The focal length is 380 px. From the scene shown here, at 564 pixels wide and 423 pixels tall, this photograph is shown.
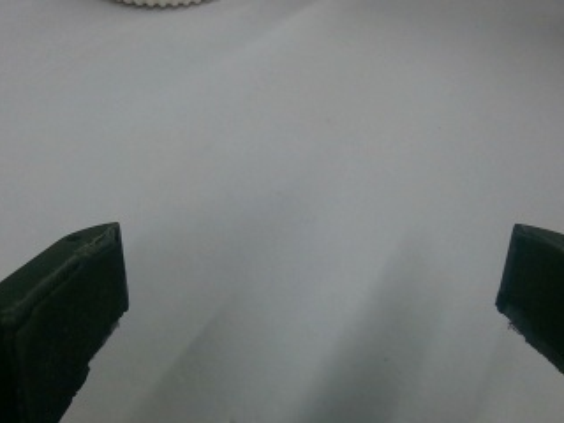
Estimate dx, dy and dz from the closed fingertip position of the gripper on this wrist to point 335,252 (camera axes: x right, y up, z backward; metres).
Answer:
(0.012, -0.008, -0.034)

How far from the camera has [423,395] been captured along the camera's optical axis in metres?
0.120

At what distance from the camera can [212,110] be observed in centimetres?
18.8

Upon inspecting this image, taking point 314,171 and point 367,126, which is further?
point 367,126

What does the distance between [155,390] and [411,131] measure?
159 mm

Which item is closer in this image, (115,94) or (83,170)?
(83,170)

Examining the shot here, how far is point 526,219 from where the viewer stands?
0.164 metres

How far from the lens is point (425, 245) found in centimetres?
15.2

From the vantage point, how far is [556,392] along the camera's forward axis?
0.124m

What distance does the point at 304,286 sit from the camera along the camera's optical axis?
138mm

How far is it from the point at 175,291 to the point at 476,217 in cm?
12.6

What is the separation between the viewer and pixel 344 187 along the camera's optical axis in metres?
0.166

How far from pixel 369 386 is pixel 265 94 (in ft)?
0.473

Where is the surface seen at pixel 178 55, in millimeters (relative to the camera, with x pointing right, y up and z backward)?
(-57, 87, -211)

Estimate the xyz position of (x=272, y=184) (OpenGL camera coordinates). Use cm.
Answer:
(-0.4, 1.2, -16.4)

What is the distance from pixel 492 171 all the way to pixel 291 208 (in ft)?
0.324

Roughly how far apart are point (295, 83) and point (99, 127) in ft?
0.330

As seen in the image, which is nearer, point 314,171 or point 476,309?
point 476,309

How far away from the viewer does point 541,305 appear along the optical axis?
3.13 inches

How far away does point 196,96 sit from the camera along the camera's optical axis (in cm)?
19.3

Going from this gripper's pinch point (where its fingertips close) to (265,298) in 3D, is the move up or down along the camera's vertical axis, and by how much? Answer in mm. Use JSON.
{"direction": "down", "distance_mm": 23}

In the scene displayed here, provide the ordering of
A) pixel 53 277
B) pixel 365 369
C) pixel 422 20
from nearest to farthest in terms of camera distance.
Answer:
pixel 53 277
pixel 365 369
pixel 422 20

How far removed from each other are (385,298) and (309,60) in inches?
5.65

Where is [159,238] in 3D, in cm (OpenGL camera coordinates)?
(-4.6, -1.0, -14.4)

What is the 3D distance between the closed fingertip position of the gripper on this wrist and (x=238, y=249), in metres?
0.041

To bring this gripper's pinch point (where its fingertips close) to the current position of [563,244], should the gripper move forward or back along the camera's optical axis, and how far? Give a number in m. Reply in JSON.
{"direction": "back", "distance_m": 0.038}

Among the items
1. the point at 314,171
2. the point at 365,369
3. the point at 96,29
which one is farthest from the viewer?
the point at 96,29
